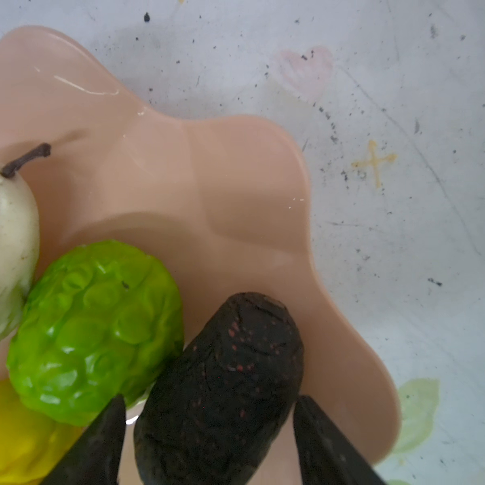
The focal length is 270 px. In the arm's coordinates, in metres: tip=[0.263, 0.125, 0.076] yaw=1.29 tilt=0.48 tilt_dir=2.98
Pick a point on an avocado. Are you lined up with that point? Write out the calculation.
Avocado: pixel (220, 369)
Going straight down, the gripper lands at: (207, 413)
Offset right in the image ≈ 0.005 m
Offset up in the image ≈ 0.015 m
Image right, in the arm's axes = (cos(yaw), sin(yaw)) = (cos(1.29), sin(1.29)) = (0.277, 0.961)
Image up, in the arm's axes = (-sin(yaw), cos(yaw)) = (-0.961, 0.277)
Move = offset right × image right + offset up × image up = 0.005 × (0.277, 0.961) + 0.015 × (-0.961, 0.277) = (-0.013, 0.009) m
Goal = tip + move = (0.263, 0.125) + (-0.013, 0.009) = (0.250, 0.134) m
Distance to move = √((-0.013)² + 0.009²) = 0.016 m
Lined up (within 0.02 m)? 0.016 < 0.02, so yes
